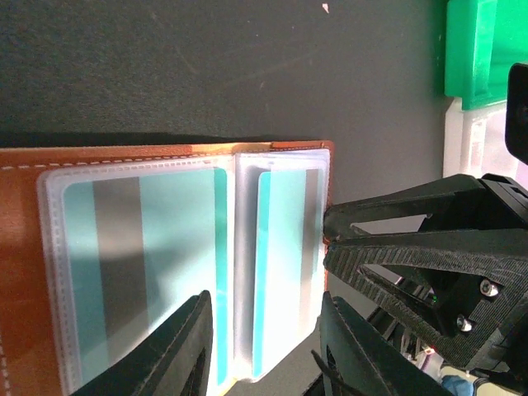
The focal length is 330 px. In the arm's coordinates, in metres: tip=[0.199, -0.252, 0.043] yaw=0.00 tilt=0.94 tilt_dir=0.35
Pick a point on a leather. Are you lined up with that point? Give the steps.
Leather: at (28, 356)
Going straight down, the gripper lands at: (204, 287)
Offset right in the image: about -0.051 m
Offset up in the image: about -0.001 m
Image right, in the arm's axes = (cos(yaw), sin(yaw)) = (cos(0.00), sin(0.00)) = (1.000, 0.000)
Image up, in the arm's axes = (-sin(yaw), cos(yaw)) = (0.000, 1.000)
Move = offset right * image right + offset up * image up = -0.051 * (1.000, 0.000) + (-0.001) * (0.000, 1.000) = (-0.051, -0.001) m
Target = tip + move = (0.199, -0.252) + (-0.051, -0.001) = (0.148, -0.253) m
Distance to move = sqrt((-0.051)^2 + (-0.001)^2) = 0.051 m
Lined up (within 0.02 m)? 0.051 >= 0.02, so no
